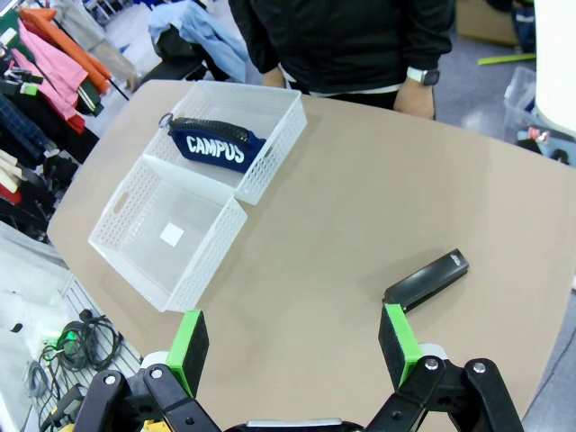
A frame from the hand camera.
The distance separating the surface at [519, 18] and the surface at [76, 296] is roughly 2500 mm.
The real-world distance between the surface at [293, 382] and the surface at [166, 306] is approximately 213 mm.
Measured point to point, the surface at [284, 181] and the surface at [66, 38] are 1809 mm apart.
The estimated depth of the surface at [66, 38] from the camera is 1350 mm.
